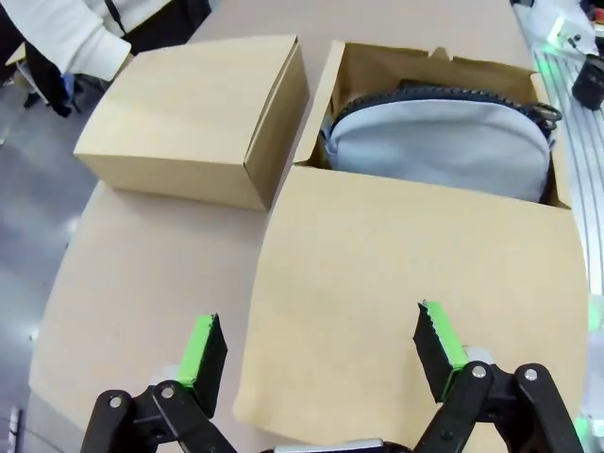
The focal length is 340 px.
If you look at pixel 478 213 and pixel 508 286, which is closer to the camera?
pixel 508 286

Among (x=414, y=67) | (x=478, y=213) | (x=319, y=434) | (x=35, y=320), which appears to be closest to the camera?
(x=319, y=434)

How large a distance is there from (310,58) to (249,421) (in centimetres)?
46.4

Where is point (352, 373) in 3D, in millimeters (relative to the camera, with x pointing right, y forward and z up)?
(33, 208, -92)

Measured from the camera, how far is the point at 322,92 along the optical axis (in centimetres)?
31.4

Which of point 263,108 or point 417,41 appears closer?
point 263,108

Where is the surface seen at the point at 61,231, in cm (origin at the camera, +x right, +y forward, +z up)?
(-122.4, 144.5, -0.1)

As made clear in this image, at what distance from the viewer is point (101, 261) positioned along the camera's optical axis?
1.235 ft

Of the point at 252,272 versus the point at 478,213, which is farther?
the point at 252,272

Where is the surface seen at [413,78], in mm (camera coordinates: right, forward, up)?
(136, 373, 186)

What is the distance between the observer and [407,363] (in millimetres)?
203

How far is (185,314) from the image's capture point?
0.331 m

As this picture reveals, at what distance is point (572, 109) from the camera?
1.693 feet

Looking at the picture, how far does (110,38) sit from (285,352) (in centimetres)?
58.3

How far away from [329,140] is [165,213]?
0.215 meters

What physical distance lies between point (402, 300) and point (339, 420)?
9.0cm

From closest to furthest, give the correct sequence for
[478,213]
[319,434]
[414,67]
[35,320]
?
[319,434] < [478,213] < [414,67] < [35,320]

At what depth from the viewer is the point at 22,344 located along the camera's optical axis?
121.9 cm

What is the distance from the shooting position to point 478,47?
43.1 cm

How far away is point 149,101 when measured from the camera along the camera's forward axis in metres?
0.345

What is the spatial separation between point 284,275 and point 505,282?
15.7cm

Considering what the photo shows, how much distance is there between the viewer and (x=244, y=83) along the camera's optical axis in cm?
32.6

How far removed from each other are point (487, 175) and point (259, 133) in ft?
0.680
